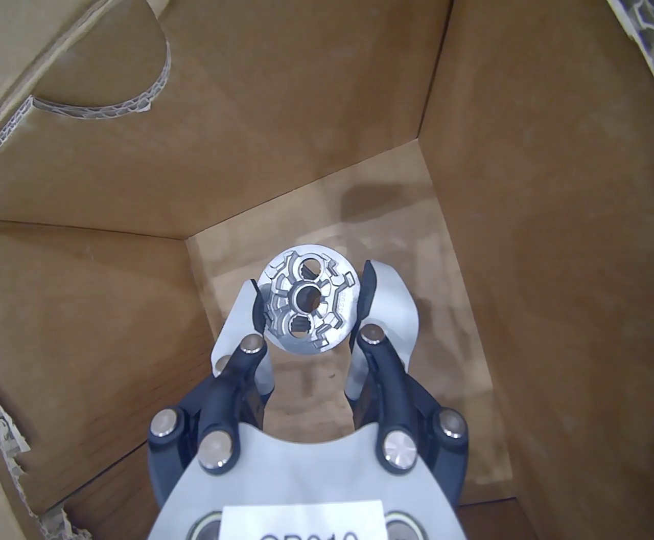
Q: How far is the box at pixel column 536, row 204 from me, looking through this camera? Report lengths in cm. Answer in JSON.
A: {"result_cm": 7.5}
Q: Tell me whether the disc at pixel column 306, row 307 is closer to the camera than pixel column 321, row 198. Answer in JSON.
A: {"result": true}
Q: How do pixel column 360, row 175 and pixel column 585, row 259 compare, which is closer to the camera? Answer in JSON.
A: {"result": "pixel column 585, row 259"}
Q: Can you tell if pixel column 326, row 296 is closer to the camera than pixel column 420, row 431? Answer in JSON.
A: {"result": false}
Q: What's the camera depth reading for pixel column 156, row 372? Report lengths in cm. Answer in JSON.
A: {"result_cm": 17.6}
